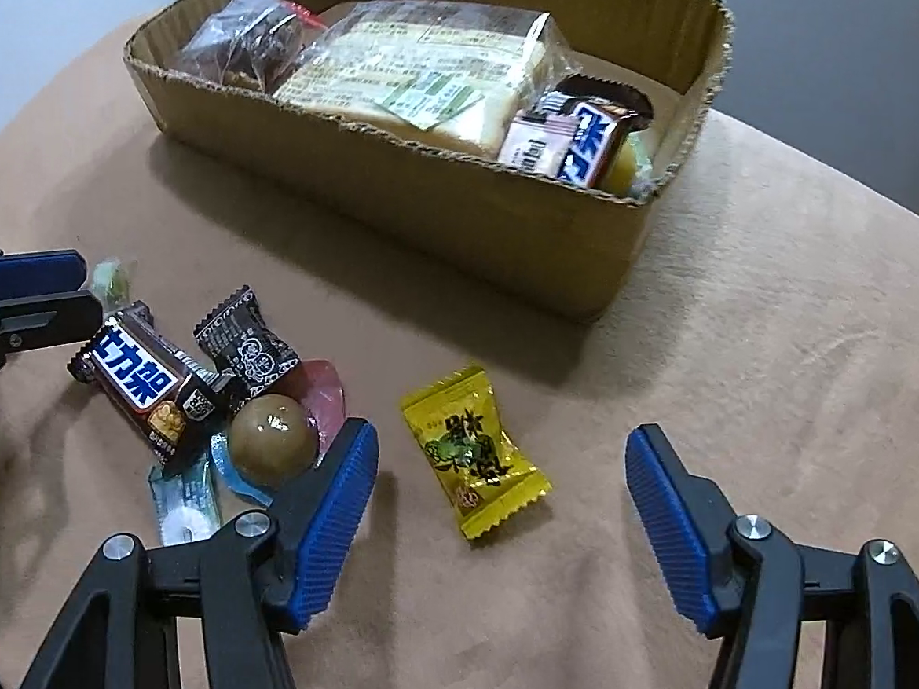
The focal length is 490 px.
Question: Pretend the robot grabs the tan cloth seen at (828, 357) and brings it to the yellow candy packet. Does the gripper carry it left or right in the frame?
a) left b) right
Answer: a

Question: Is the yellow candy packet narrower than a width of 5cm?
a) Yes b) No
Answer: a

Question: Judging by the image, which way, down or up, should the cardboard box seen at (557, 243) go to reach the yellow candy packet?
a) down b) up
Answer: a

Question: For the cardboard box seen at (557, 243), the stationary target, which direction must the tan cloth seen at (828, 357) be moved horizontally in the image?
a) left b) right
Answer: a

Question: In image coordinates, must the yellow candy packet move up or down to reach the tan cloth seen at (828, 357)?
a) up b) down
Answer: a

